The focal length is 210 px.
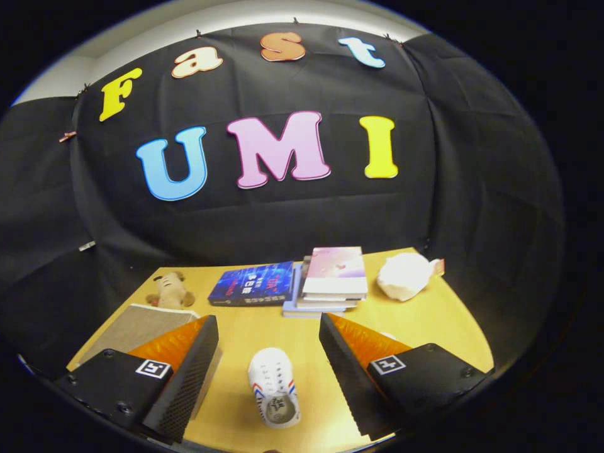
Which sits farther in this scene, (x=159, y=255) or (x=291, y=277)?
(x=159, y=255)

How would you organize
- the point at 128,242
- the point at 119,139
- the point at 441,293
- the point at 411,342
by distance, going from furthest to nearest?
the point at 128,242 → the point at 119,139 → the point at 441,293 → the point at 411,342

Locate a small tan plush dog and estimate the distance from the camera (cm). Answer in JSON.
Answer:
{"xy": [170, 289], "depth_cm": 55.2}

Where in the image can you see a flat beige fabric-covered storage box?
(139,327)

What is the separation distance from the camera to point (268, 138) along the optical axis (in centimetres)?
68.4

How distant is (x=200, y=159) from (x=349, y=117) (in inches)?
23.86

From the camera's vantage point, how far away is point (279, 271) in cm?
62.2

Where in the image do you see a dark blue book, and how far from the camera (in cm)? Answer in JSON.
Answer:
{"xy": [252, 284], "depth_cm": 57.3}

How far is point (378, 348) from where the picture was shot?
0.088 metres

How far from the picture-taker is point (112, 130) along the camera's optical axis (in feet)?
1.830

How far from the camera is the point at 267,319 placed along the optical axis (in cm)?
49.8

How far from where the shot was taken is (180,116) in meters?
0.604

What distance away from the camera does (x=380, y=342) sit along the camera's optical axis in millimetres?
95

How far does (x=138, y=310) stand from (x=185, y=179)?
60.1cm

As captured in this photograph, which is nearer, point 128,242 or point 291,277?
point 291,277

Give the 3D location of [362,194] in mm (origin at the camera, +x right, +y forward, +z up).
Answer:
(246, 798, 149)

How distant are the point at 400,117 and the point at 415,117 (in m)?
0.094

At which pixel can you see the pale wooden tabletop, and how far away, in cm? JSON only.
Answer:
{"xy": [428, 327], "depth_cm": 38.1}

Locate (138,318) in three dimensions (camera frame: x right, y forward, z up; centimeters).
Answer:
(-33.8, 29.0, -22.5)

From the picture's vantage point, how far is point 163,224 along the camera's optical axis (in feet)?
2.535

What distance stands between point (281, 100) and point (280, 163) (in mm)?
293
